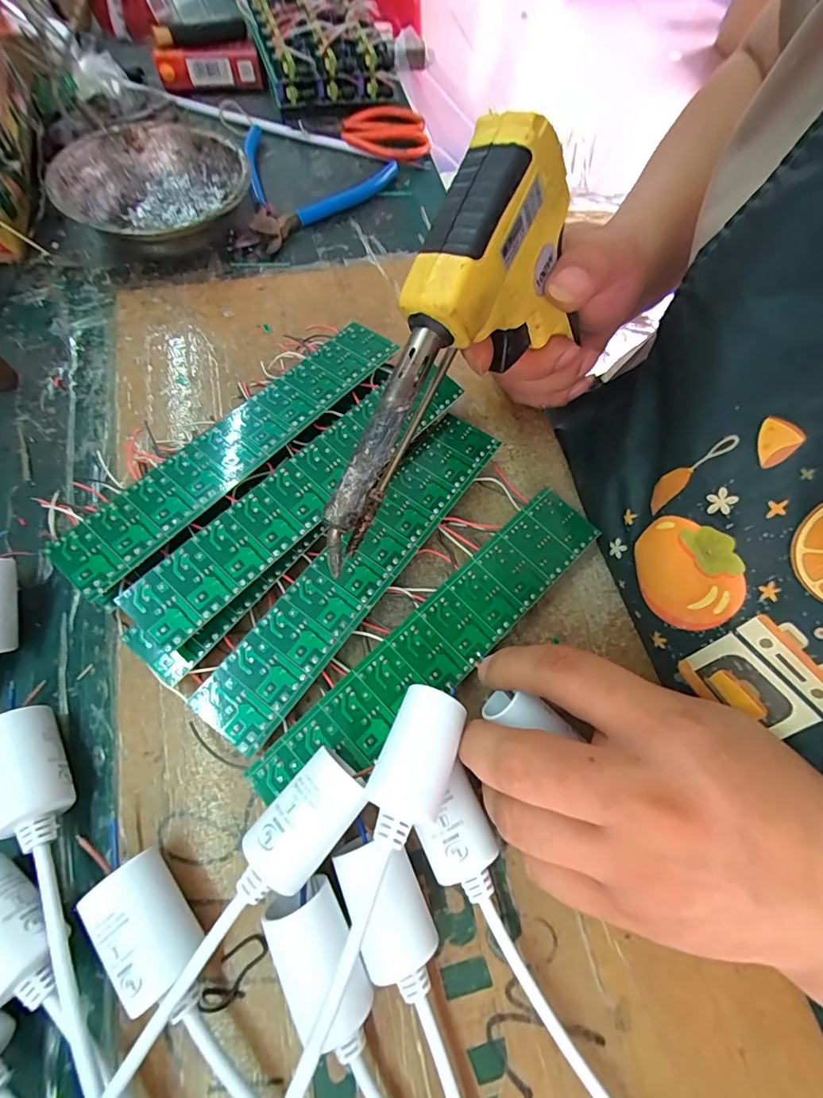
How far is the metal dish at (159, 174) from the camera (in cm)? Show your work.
Edges: (48, 199), (248, 165)
Real size ~ 14.4 cm
Size in pixels = sqrt((248 - 48)**2 + (199 - 165)**2) = 203 px
Focal length ~ 450 px
Distance = focal length * real size / size in pixels = 450 * 14.4 / 203 = 31.9 cm
